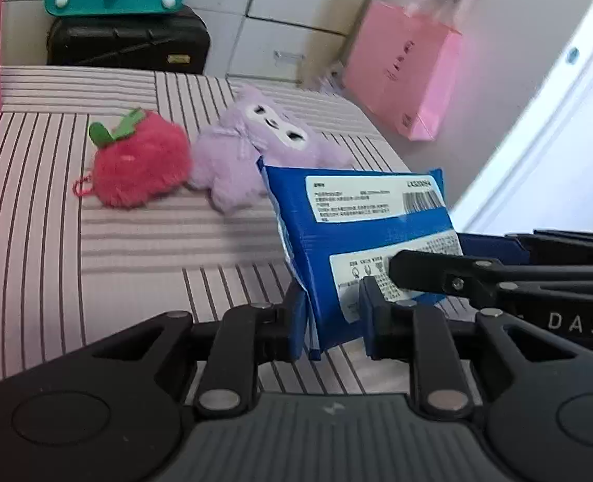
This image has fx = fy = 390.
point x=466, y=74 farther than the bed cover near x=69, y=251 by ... 21.4 inches
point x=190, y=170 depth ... 8.7 inches
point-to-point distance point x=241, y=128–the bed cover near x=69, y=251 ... 5.2 inches
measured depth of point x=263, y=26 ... 37.7 inches
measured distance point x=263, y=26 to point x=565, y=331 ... 42.1 inches
